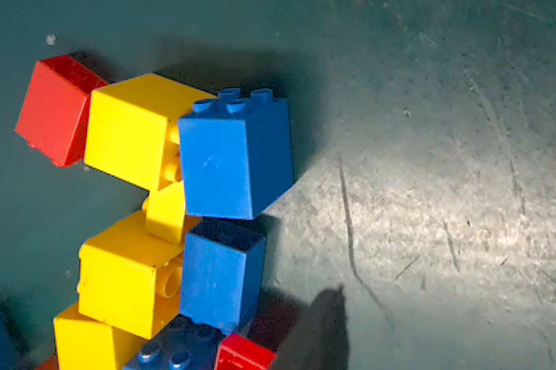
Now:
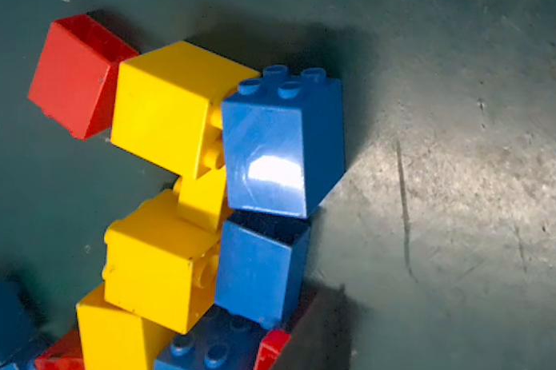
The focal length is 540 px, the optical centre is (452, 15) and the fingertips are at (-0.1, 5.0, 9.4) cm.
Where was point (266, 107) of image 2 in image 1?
[216, 120]
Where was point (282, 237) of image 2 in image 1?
[238, 245]
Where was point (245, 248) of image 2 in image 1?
[206, 258]
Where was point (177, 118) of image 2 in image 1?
[141, 137]
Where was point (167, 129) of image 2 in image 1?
[132, 148]
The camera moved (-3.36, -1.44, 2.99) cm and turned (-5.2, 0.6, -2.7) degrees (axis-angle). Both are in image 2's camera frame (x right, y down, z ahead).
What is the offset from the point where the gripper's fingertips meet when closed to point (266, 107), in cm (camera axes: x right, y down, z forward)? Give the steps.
Match in image 1: (216, 120)
Lens distortion: small
With the camera's turn undone = (216, 120) rotated by (5.2, -0.6, 2.7) degrees = (209, 59)
Shift in x = 209 - 266 = -57 px
Pixels from centre = 209 - 452 = -243 px
Depth = (focal length · move right - pixels from centre · move ahead) / shift = (540 · (-3.36) - (-243) · 2.99) / (-57) = (-1814.4 - (-726.57)) / (-57) = -1087.83 / (-57) = 19.1 cm
Right of the camera ≈ -6.6 cm
Down from the camera ≈ 3.0 cm
From the fingertips = (right, down, depth) - fingertips = (-6.6, 3.0, 19.1) - (-0.1, 5.0, 9.4) = (-6.5, -2.0, 9.7) cm
Would closing now pinch that exact spot? no
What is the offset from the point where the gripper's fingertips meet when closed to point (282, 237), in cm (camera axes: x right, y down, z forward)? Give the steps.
Match in image 1: (238, 245)
Lens distortion: small
With the camera's turn undone = (238, 245) rotated by (5.2, -0.6, 2.7) degrees = (229, 180)
Shift in y = 180 - 237 = -57 px
Pixels from centre = 180 - 15 = 165 px
Depth = (focal length · move down - pixels from centre · move ahead) / shift = (540 · (-1.44) - 165 · 2.99) / (-57) = (-777.6 - 493.35) / (-57) = -1270.95 / (-57) = 22.3 cm
Right of the camera ≈ -7.1 cm
Down from the camera ≈ 8.6 cm
From the fingertips = (right, down, depth) - fingertips = (-7.1, 8.6, 22.3) - (-0.1, 5.0, 9.4) = (-7.0, 3.6, 12.9) cm
Would closing now pinch that exact spot? no
